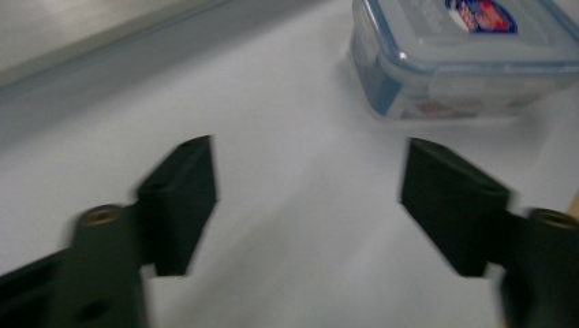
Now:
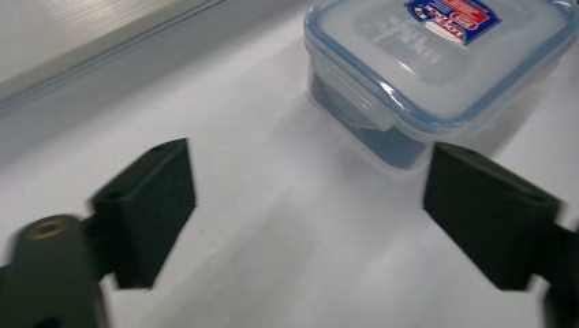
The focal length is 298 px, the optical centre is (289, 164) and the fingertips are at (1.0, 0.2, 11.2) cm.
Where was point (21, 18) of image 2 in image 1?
[17, 14]
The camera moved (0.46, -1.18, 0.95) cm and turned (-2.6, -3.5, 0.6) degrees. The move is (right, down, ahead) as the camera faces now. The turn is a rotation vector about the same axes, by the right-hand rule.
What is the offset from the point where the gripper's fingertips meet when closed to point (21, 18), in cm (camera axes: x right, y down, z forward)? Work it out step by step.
In image 1: (17, 14)
Lens distortion: small
Without the rotation = (17, 14) rotated by (2.6, 3.5, -0.6) degrees = (41, 8)
Shift in x = 41 - 21 = 20 px
Pixels from centre = 41 - 289 = -248 px
Depth = (focal length × move right - pixels from centre × move ahead) / shift = (298 × 0.46 - (-248) × 0.95) / 20 = (137.08 - (-235.6)) / 20 = 372.68 / 20 = 18.6 cm
Right of the camera ≈ -16.9 cm
Down from the camera ≈ -9.2 cm
Offset = (right, down, depth) - fingertips = (-16.9, -9.2, 18.6) - (1.0, 0.2, 11.2) = (-17.9, -9.4, 7.4) cm
If I closed now, would that point be between the fingertips? no
